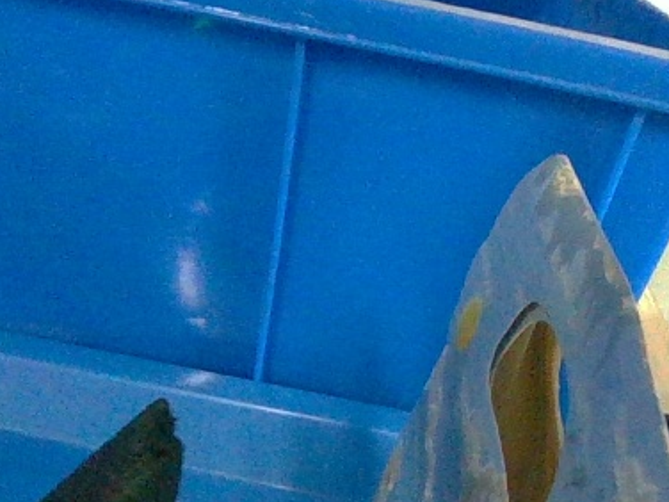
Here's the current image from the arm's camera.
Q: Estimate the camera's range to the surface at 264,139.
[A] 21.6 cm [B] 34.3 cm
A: A
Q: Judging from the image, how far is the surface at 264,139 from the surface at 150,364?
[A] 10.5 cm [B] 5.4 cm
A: A
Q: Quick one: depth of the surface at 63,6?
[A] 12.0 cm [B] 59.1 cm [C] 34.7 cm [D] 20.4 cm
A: D
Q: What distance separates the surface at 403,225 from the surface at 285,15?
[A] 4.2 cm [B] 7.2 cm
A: B
